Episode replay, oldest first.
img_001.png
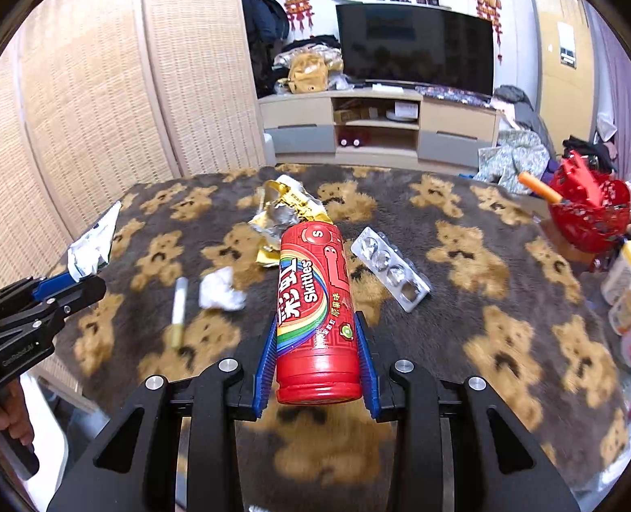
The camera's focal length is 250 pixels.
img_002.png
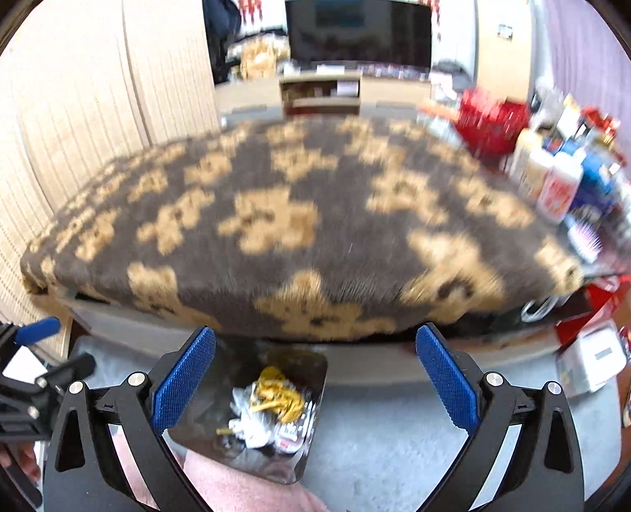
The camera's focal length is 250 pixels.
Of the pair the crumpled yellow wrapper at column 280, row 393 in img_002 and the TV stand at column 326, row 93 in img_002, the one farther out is the TV stand.
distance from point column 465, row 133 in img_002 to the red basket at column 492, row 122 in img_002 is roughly 7.6 cm
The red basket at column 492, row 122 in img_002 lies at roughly 36.7 cm from the camera.
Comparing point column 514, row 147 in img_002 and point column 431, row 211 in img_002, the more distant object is point column 514, row 147 in img_002.
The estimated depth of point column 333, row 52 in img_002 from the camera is 137.3 cm.
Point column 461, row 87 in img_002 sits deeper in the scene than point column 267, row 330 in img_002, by 98.5 cm.
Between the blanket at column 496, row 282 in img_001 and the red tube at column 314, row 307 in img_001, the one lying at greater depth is the blanket.
